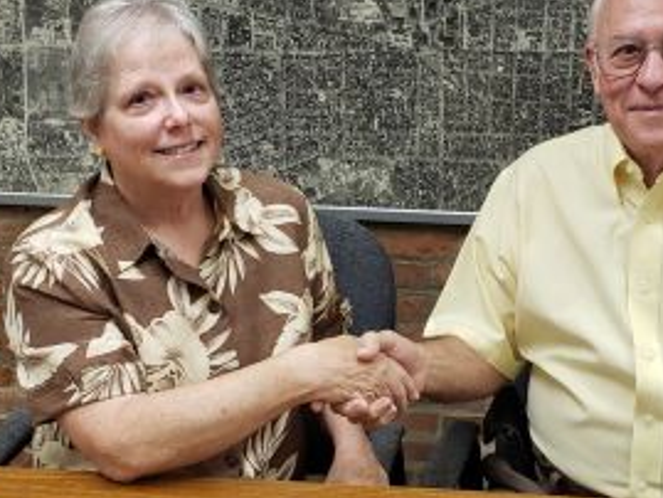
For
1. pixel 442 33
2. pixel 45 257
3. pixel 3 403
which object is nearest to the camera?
pixel 45 257

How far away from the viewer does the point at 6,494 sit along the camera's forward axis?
1439 millimetres

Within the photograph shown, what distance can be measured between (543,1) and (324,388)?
1081 millimetres

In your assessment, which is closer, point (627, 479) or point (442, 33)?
point (627, 479)

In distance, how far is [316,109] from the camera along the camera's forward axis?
7.92 ft

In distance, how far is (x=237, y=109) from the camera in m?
2.46

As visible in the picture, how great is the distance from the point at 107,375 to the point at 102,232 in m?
0.24

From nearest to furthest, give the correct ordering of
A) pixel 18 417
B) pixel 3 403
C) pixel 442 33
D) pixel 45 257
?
1. pixel 45 257
2. pixel 18 417
3. pixel 442 33
4. pixel 3 403

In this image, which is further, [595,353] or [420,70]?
[420,70]

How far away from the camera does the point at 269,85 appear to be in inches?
95.0

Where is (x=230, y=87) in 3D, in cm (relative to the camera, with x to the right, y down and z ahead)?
(-23, -37, 244)

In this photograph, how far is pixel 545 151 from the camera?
1.92m

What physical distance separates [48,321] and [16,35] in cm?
113

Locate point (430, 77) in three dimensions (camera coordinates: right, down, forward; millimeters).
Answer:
(219, -381, 2338)

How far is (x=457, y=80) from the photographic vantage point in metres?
2.32

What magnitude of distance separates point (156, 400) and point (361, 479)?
0.46 meters

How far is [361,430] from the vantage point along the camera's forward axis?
1.89 m

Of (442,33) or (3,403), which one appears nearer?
(442,33)

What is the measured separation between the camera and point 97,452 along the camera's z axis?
1.47 metres

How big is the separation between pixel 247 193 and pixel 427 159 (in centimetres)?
66

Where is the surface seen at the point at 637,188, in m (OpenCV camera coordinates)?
(0.53, -0.10, 1.79)

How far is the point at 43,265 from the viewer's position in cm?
159

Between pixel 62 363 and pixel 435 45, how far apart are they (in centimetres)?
115
